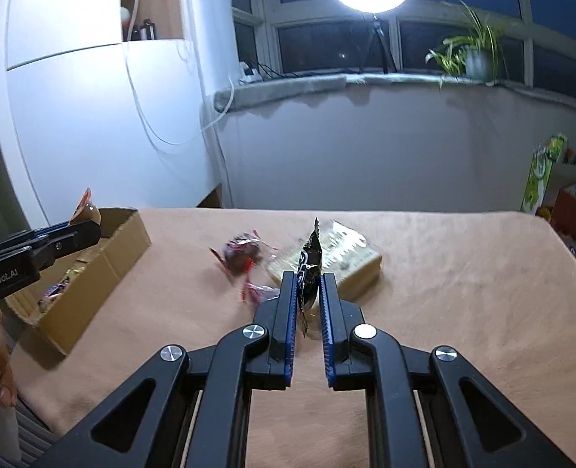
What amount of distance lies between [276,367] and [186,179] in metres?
0.756

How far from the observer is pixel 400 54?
1.075 metres

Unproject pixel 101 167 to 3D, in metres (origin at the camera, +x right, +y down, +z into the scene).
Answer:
(-0.393, -0.129, 0.439)

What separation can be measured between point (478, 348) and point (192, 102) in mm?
870

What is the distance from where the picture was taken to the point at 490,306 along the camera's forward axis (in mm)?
209

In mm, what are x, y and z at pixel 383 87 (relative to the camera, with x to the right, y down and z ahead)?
(258, -399, 612)

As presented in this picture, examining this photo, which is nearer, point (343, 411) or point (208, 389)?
point (208, 389)

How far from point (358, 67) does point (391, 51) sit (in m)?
0.211

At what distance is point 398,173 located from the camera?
0.736 meters

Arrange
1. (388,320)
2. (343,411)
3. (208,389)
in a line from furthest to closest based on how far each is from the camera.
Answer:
(388,320) → (343,411) → (208,389)

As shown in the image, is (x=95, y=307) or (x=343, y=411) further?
(x=95, y=307)

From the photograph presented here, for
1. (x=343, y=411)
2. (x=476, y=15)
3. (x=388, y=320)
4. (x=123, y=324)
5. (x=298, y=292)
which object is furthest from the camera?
(x=476, y=15)

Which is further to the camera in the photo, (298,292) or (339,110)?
(339,110)

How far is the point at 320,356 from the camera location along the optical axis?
215mm

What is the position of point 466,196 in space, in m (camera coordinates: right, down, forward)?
(0.582, -0.113, 0.715)

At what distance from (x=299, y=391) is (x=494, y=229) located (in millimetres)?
341

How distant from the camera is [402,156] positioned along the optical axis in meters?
0.706

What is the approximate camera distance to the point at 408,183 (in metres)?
0.744

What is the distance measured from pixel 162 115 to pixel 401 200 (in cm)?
74.9

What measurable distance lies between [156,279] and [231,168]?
0.621m

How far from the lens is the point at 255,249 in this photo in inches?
12.94

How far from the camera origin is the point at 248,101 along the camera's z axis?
728 millimetres

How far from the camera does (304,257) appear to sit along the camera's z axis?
4.83 inches
